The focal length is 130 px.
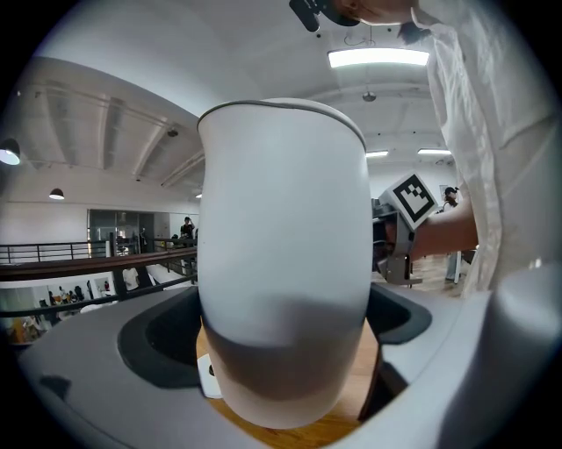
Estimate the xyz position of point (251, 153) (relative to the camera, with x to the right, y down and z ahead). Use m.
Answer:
(-0.017, -0.037, 0.063)

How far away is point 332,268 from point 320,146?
6.5 centimetres

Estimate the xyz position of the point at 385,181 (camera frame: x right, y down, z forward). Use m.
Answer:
(3.643, -1.525, 3.912)

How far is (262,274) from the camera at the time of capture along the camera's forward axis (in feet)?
0.200

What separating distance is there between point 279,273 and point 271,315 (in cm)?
2.4

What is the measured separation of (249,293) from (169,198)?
7013mm

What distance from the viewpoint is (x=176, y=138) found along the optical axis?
258.5cm

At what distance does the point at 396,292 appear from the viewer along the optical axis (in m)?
0.075

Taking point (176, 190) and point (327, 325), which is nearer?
point (327, 325)

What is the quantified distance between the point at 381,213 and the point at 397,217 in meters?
0.030

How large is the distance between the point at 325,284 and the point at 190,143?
445.0cm

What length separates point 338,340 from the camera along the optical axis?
0.220 feet

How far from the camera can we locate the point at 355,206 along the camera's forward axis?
7.2 cm

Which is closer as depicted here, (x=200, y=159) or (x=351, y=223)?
(x=351, y=223)

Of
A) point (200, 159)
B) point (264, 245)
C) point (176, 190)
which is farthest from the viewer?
point (176, 190)

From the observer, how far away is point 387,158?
12.519 feet

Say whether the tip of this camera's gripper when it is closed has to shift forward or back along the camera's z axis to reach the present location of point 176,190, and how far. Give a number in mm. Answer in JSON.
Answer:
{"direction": "forward", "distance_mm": 4888}

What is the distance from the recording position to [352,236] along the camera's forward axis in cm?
7.1

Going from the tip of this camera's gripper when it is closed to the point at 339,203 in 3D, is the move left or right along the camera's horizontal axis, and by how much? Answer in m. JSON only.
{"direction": "right", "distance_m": 0.022}

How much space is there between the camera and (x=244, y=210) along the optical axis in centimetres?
6.4

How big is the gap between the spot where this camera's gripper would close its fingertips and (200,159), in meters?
4.706

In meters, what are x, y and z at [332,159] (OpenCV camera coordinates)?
(0.027, -0.036, 0.066)

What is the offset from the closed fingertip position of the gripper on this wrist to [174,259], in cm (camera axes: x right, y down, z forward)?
(-78.7, 20.0, 66.6)

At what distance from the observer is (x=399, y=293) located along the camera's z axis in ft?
0.239

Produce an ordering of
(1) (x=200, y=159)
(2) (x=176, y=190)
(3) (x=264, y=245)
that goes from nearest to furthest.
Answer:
(3) (x=264, y=245), (1) (x=200, y=159), (2) (x=176, y=190)
